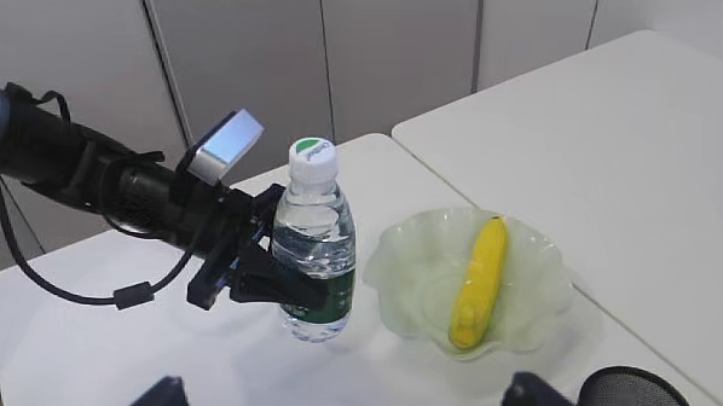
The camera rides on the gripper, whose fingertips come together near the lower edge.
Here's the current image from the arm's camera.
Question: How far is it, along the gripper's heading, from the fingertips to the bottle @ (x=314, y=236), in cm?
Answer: Along the gripper's pointing direction, the bottle @ (x=314, y=236) lies ahead of the fingertips by 34 centimeters.

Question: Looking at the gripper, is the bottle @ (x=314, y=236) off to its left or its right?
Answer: With the gripper as reference, the bottle @ (x=314, y=236) sits to the left.

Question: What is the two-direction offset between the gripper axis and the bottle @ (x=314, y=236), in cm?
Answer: In the gripper's own frame, pointing the fingers straight at the bottle @ (x=314, y=236) calls for a shift of 2 centimeters to the left and 10 centimeters down.

